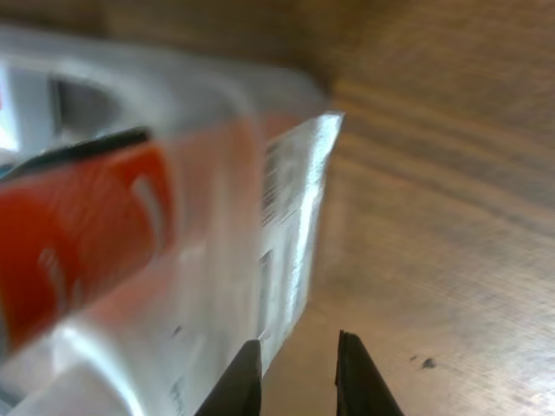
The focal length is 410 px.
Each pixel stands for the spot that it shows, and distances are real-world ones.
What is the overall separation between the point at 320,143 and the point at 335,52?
34 millimetres

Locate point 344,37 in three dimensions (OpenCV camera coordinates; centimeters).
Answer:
(2.4, -6.2, 14.7)

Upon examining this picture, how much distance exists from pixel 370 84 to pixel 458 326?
0.103 metres

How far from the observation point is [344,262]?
17.9cm

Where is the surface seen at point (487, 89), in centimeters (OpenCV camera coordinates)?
(6.9, -3.9, 13.3)

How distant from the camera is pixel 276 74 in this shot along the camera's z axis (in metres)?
0.158

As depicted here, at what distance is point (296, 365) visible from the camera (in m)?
0.212

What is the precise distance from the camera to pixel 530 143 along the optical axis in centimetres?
13.3

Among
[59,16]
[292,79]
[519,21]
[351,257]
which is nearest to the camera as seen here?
[519,21]

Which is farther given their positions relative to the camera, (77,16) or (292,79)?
(77,16)

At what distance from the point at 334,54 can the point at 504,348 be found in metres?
0.133

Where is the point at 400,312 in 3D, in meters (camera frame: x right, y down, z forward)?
(0.053, 0.045, 0.175)

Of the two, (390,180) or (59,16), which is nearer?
(390,180)

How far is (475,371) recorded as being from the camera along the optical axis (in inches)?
6.67

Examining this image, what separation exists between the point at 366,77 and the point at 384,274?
0.264 feet

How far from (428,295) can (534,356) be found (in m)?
0.045

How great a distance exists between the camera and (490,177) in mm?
142

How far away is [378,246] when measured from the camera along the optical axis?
0.555 ft

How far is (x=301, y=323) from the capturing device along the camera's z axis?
0.201m

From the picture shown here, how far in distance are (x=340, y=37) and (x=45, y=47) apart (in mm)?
143

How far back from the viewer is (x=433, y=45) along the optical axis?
13.6cm

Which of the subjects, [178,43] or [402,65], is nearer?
[402,65]

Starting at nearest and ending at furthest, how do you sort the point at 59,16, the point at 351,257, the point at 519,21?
1. the point at 519,21
2. the point at 351,257
3. the point at 59,16
